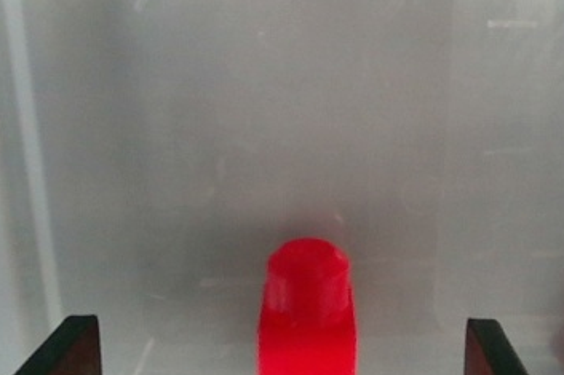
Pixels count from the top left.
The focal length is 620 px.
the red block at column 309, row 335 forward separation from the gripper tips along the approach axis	2.7cm.
